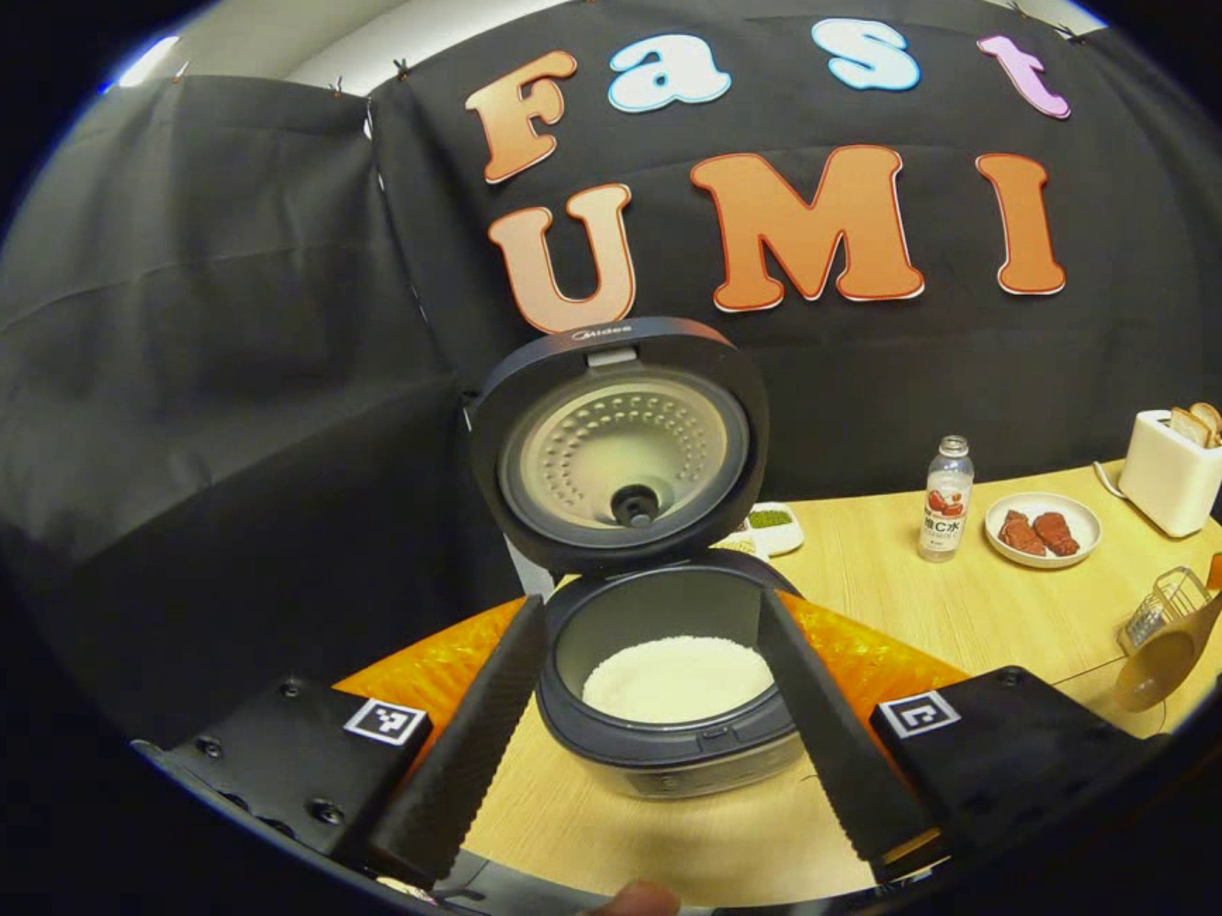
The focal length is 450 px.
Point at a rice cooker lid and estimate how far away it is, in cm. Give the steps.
Location: (616, 417)
Edge pixels: (474, 476), (767, 416)
Span in the image = √((767 − 474)² + (476 − 416)²) = 299 px
True span ≈ 22.4 cm
Depth = focal length × true span ÷ span in the image = 450 × 22.4 ÷ 299 = 33.7 cm
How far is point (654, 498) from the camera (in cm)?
37.2
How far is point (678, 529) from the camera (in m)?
0.392
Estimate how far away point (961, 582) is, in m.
0.431
